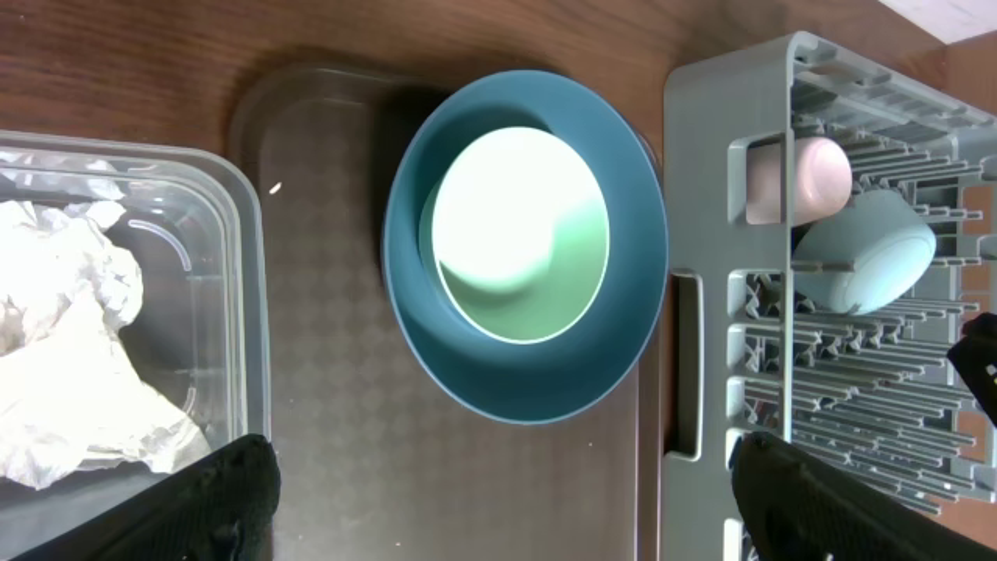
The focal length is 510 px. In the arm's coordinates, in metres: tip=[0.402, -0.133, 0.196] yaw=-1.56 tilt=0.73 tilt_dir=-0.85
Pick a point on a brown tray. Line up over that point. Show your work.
Brown tray: at (421, 482)
Going straight down, the gripper lands at: (283, 342)
Offset right in the image ≈ 0.078 m
Offset up in the image ≈ -0.090 m
Image right, in the arm's axes = (cos(yaw), sin(yaw)) = (cos(-1.56), sin(-1.56)) = (0.011, -1.000)
Image up, in the arm's axes = (-sin(yaw), cos(yaw)) = (1.000, 0.011)
Move = offset right × image right + offset up × image up = 0.078 × (0.011, -1.000) + (-0.090) × (1.000, 0.011) = (-0.089, -0.079) m
Goal = tip + move = (0.402, -0.133) + (-0.089, -0.079) = (0.313, -0.212) m
Length of the move = √((-0.089)² + (-0.079)²) = 0.119 m
Already lined up (within 0.02 m)? 0.119 ≥ 0.02, so no
